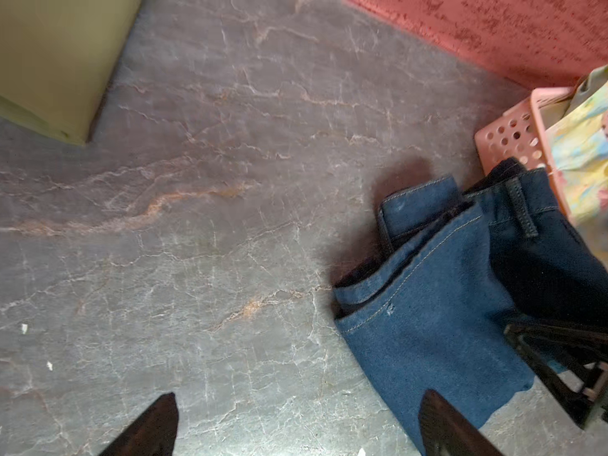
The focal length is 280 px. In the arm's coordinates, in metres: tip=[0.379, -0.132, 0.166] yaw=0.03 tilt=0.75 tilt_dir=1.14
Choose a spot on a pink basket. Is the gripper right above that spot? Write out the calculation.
Pink basket: pixel (513, 136)
Spot straight below the gripper: (228, 345)
Gap right in the image ≈ 0.332 m
Gap up in the image ≈ 0.223 m
Image right, in the arm's axes = (cos(yaw), sin(yaw)) = (cos(0.03), sin(0.03)) = (1.000, 0.030)
Image up, in the arm's axes = (-sin(yaw), cos(yaw)) = (-0.030, 1.000)
Move = gap right × image right + gap up × image up = 0.332 × (1.000, 0.030) + 0.223 × (-0.030, 1.000) = (0.325, 0.233) m
Goal = tip + move = (0.379, -0.132) + (0.325, 0.233) = (0.704, 0.101) m
Length of the move = √(0.325² + 0.233²) = 0.400 m
Lined up (within 0.02 m)? 0.400 ≥ 0.02, so no
